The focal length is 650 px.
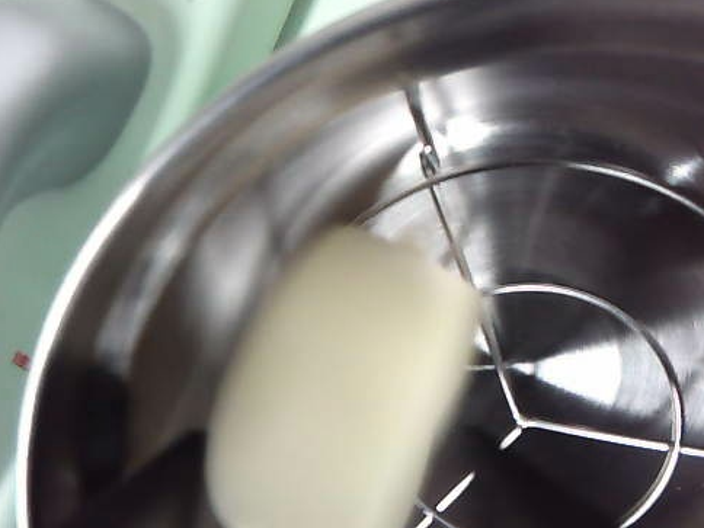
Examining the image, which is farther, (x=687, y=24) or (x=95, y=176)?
(x=95, y=176)

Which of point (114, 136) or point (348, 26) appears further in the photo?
point (114, 136)

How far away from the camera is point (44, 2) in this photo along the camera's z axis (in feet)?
0.375

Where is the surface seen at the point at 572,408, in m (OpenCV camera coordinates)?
(0.048, 0.032, 0.145)

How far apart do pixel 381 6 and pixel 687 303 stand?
0.310ft

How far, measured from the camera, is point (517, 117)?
12.7cm

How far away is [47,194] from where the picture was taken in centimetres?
13.6

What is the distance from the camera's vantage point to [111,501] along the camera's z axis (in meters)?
0.091

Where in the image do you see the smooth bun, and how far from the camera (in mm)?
(344, 403), 101 mm

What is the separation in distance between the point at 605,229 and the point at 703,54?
41mm

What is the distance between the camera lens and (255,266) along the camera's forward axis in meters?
0.124

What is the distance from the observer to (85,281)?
0.279 feet

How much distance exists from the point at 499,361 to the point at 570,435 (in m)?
0.023

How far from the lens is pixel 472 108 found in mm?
124

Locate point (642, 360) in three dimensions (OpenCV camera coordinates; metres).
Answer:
(0.061, 0.020, 0.141)

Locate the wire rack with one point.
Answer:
(554, 413)

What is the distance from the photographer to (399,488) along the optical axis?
0.103 m

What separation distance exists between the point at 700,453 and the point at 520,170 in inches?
2.84

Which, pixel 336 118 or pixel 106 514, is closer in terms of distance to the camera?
pixel 106 514
